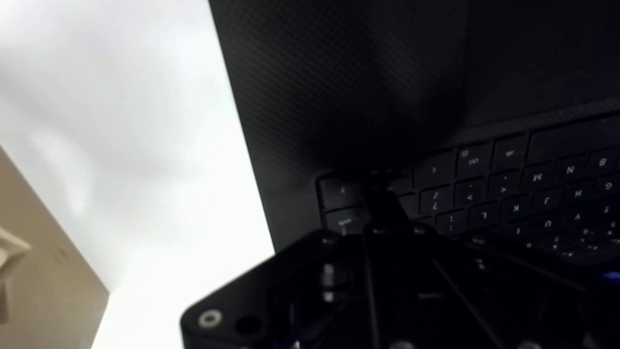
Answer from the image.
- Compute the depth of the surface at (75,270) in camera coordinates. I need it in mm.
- 166 mm, roughly.
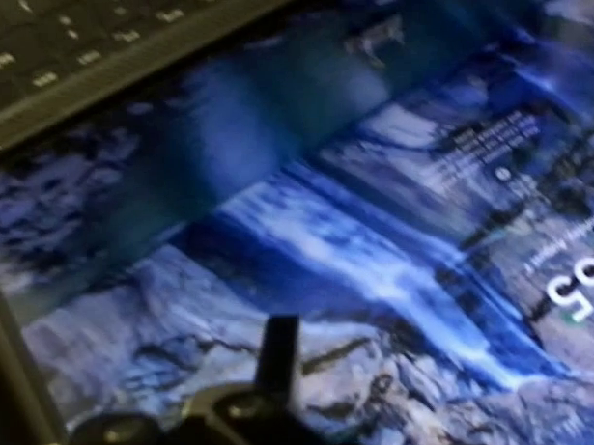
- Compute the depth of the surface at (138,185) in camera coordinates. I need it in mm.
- 283 mm, roughly.
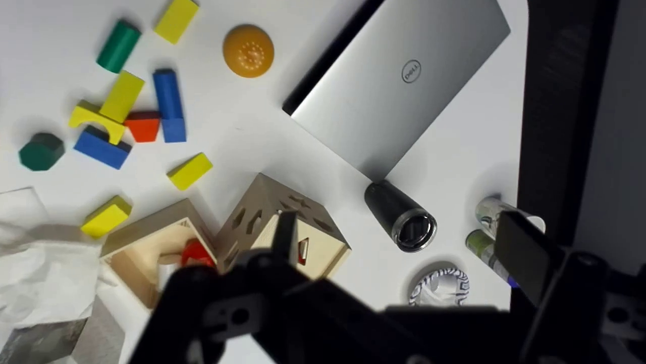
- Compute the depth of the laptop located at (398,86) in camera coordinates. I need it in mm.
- 590 mm, roughly.
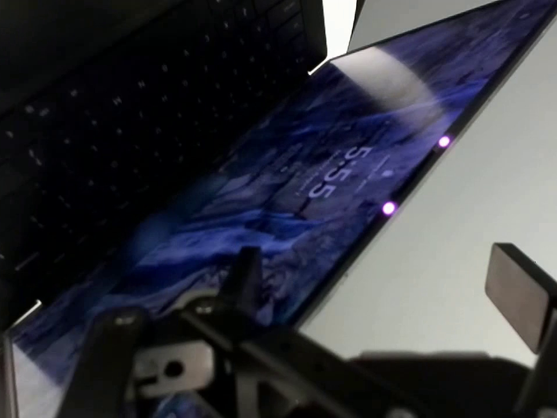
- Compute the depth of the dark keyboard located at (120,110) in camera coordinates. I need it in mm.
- 273 mm, roughly.
